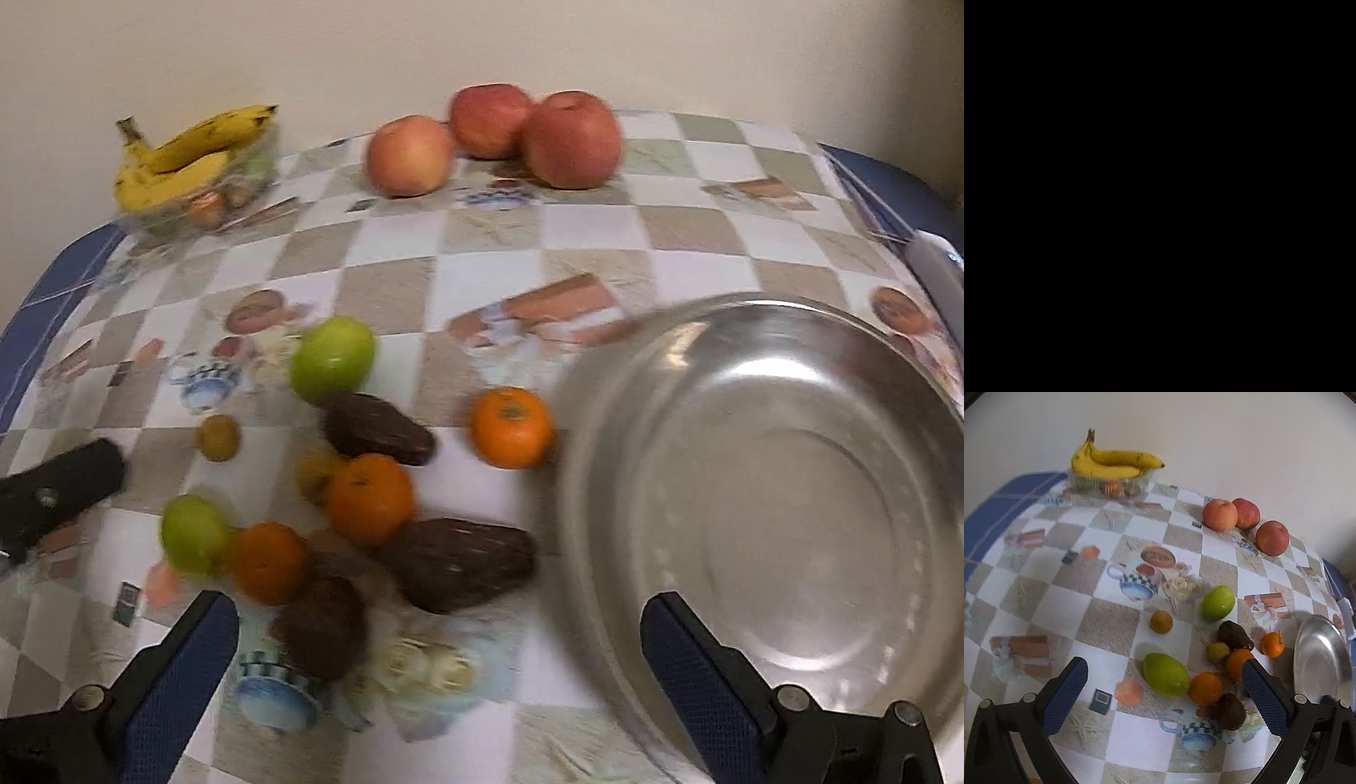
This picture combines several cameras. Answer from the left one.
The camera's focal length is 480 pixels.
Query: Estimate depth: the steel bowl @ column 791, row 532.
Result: Depth: 0.177 m.
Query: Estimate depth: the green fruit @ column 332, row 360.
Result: Depth: 0.230 m.
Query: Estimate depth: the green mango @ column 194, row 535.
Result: Depth: 0.183 m.
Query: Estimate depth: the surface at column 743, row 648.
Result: Depth: 0.153 m.
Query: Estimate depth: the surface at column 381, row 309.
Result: Depth: 0.287 m.
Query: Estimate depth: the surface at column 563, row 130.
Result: Depth: 0.304 m.
